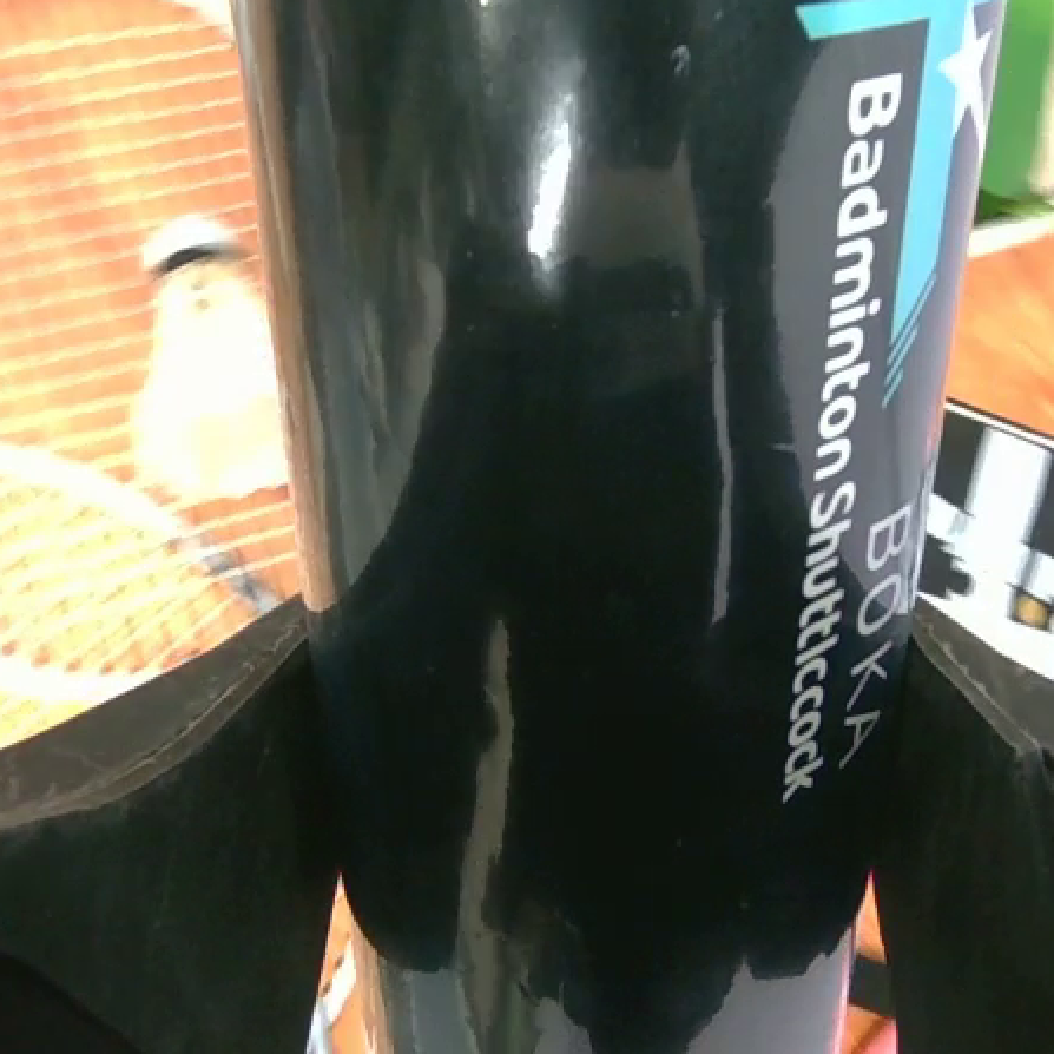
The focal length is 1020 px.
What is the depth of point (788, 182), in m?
0.08
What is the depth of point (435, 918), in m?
0.11
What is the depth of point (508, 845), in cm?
9.8
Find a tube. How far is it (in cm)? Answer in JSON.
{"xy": [618, 133], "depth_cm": 7.2}
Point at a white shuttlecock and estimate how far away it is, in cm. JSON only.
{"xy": [208, 404], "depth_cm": 27.6}
